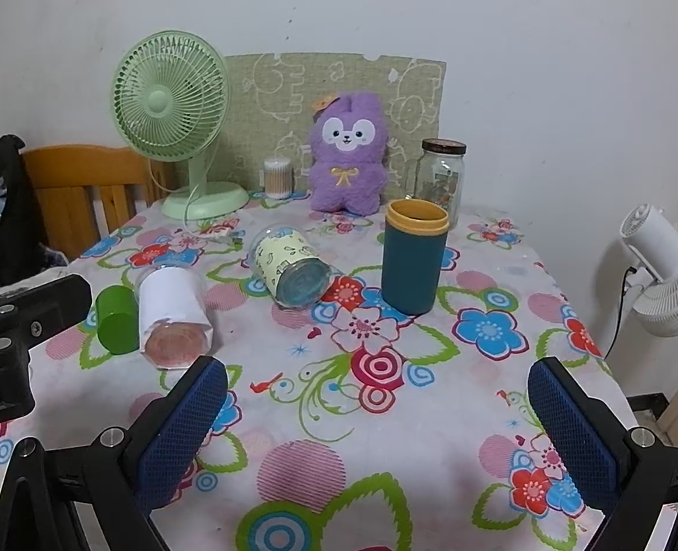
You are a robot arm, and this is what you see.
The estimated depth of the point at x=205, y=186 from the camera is 25.4 inches.
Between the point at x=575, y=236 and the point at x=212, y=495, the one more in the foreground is the point at x=212, y=495.
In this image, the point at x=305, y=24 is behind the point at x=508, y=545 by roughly 15.9 inches.
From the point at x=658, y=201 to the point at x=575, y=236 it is 10.4 inches.
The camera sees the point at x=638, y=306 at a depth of 22.0 inches.
